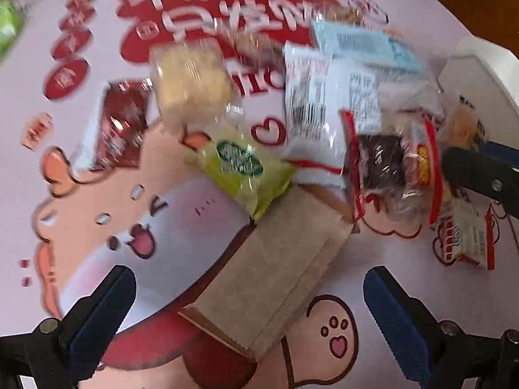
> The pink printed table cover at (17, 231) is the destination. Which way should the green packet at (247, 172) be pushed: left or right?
Left
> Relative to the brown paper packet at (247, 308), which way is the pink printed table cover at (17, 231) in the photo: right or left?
Left
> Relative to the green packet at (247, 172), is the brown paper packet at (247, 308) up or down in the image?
Down
